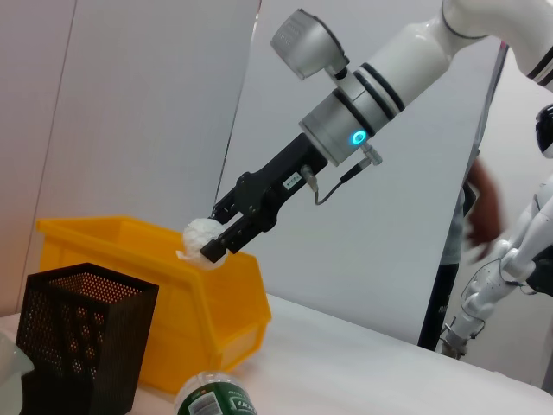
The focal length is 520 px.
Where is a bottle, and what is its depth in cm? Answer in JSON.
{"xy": [210, 392], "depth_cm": 38.8}
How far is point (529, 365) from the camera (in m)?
2.317
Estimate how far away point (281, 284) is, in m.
0.925
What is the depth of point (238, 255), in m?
0.587
